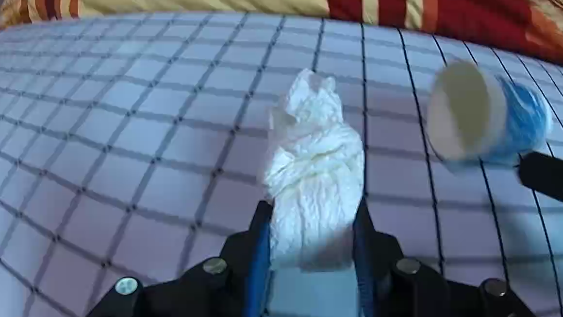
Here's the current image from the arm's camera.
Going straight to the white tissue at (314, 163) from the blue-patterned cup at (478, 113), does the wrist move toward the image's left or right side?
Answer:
left
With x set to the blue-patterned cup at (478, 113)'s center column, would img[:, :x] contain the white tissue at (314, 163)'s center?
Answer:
yes
